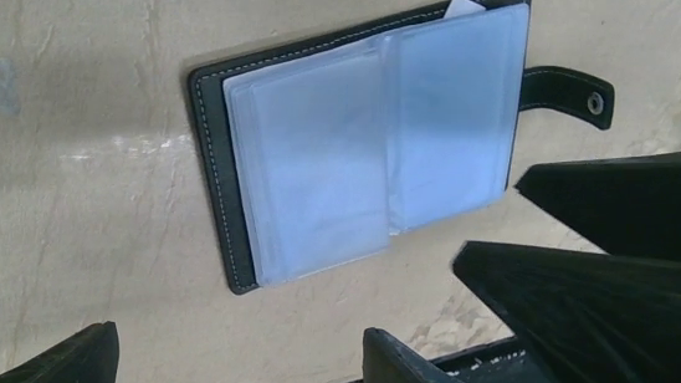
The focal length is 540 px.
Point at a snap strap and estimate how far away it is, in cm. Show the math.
Location: (571, 88)
Opposite edges: (564, 112), (573, 70)
Span in the image = √((573 − 564)² + (112 − 70)²) = 43 px
Actual span ≈ 1.9 cm
Distance from the camera = focal length × actual span ÷ span in the image = 540 × 1.9 ÷ 43 = 23.9 cm
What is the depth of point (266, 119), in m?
0.200
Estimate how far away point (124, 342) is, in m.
0.236
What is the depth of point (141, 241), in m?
0.215
